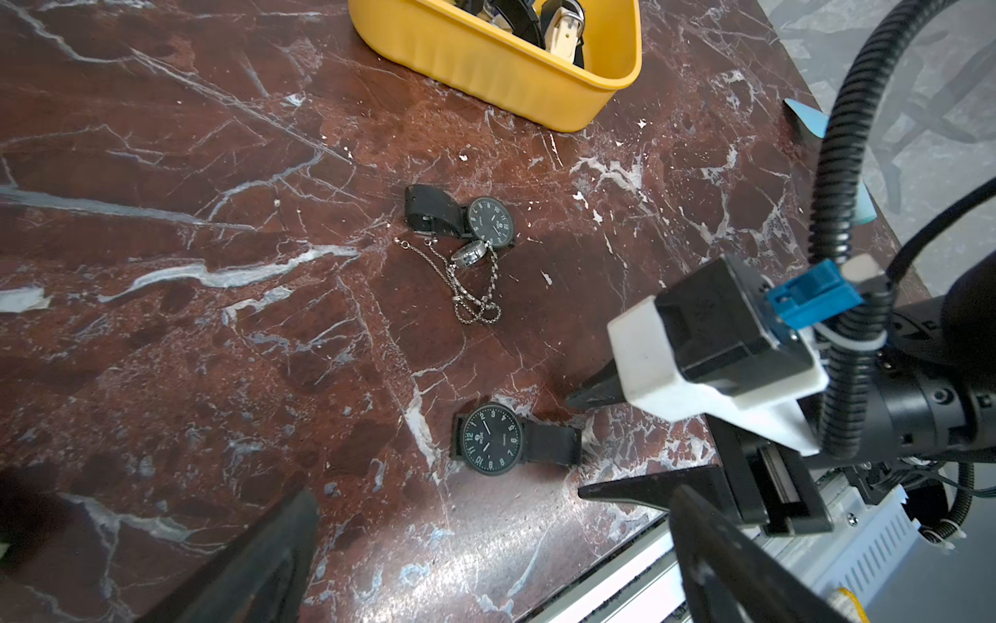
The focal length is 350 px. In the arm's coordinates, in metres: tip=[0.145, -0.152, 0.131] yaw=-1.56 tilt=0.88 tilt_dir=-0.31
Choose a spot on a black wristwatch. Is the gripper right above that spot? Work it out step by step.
Black wristwatch: at (496, 442)
Spot straight below the gripper: (419, 473)
Gap right in the picture ~ 0.043 m
Gap up in the picture ~ 0.017 m
Picture right, in the arm's axes = (cos(yaw), sin(yaw)) = (cos(-1.56), sin(-1.56)) = (0.011, -1.000)
Picture up, in the arm's axes = (-sin(yaw), cos(yaw)) = (1.000, 0.011)
Move = gap right * picture right + gap up * picture up = 0.043 * (0.011, -1.000) + 0.017 * (1.000, 0.011) = (0.017, -0.043) m
New position = tip + move = (0.145, -0.152) + (0.017, -0.043) = (0.162, -0.195) m
Distance to move = sqrt(0.017**2 + (-0.043)**2) = 0.046 m
Lined up (within 0.02 m)? 0.046 >= 0.02, so no
